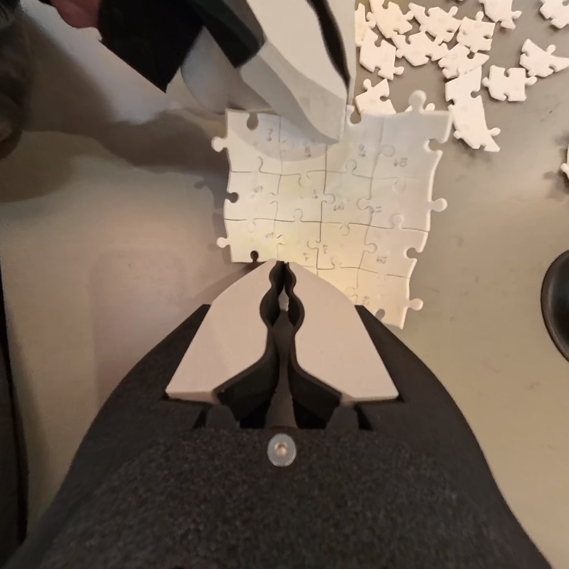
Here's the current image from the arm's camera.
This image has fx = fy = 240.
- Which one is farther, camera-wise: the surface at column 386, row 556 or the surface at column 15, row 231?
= surface at column 15, row 231
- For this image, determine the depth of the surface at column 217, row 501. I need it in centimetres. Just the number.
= 4.2
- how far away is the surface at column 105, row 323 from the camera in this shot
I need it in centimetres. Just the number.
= 13.5
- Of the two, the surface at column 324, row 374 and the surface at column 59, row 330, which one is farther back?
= surface at column 59, row 330
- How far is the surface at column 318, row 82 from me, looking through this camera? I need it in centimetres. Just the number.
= 8.3
